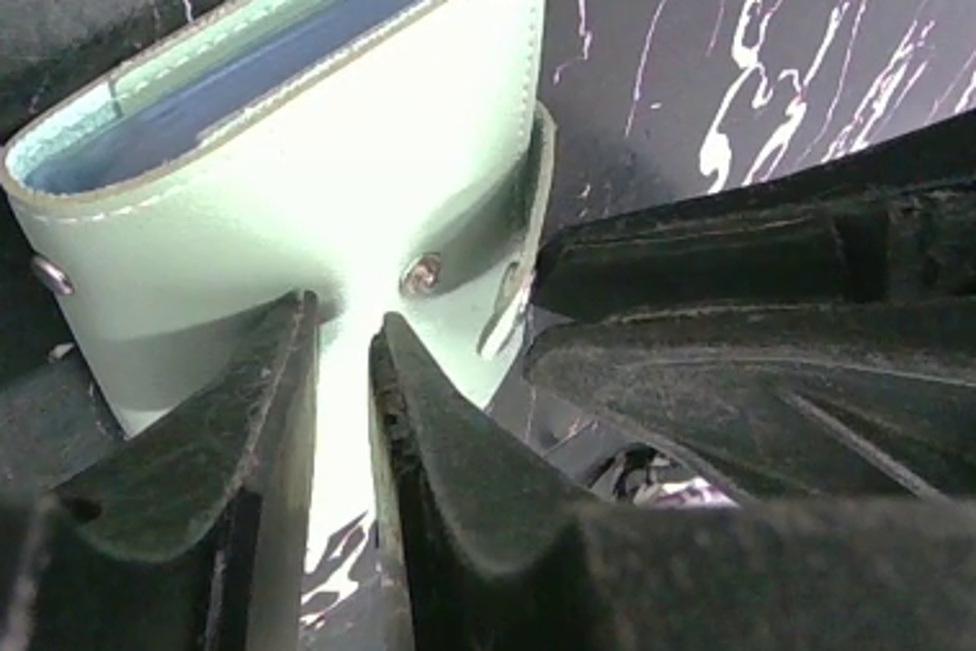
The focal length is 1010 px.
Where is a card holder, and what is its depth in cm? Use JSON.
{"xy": [343, 137], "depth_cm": 12.7}
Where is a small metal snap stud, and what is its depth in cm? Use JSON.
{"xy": [55, 281], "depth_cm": 12.3}
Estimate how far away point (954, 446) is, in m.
0.140
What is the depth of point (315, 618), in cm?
26.4
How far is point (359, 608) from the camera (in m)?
0.284
